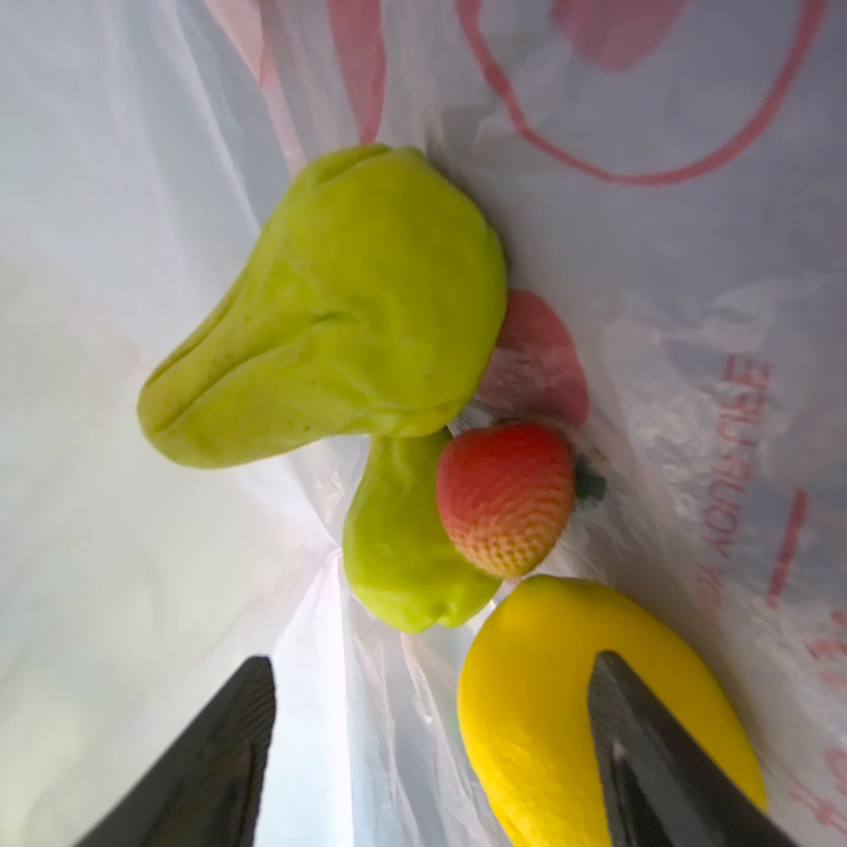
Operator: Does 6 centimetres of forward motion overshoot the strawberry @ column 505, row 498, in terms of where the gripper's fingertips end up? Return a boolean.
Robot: true
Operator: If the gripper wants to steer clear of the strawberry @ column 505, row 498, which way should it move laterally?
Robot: left
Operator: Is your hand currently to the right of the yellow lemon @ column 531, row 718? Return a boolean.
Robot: false
